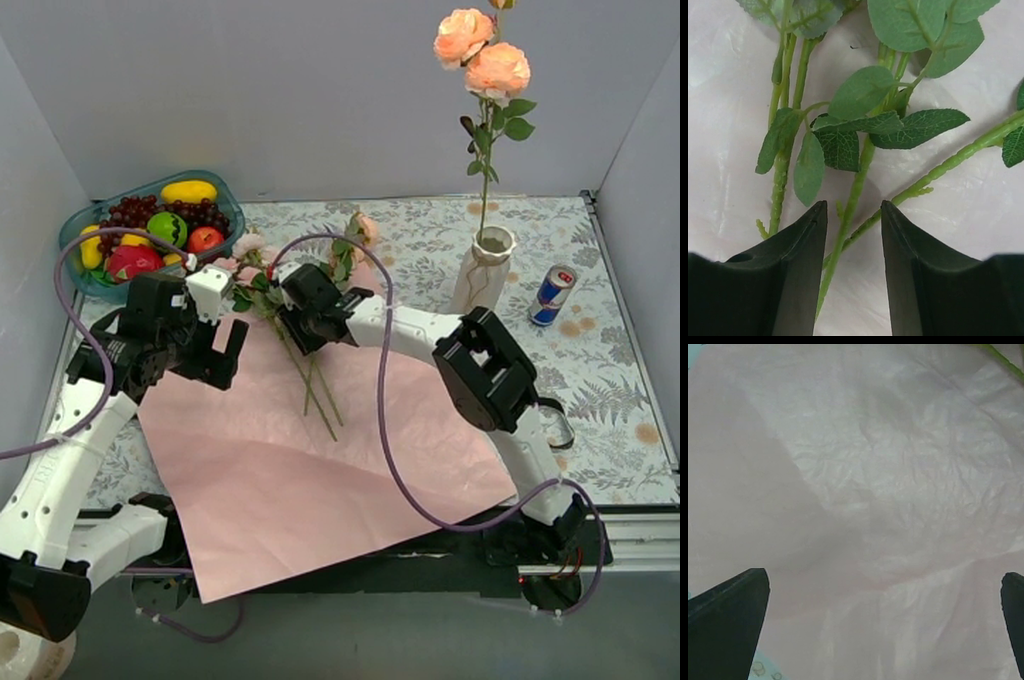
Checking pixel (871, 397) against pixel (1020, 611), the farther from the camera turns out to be pixel (871, 397).
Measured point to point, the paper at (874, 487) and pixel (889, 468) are 0.019 metres apart.
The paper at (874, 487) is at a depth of 0.323 metres.
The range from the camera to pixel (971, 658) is 0.289 metres.
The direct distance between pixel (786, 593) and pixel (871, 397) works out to 0.172 metres.
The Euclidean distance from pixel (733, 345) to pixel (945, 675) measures 0.302 metres.
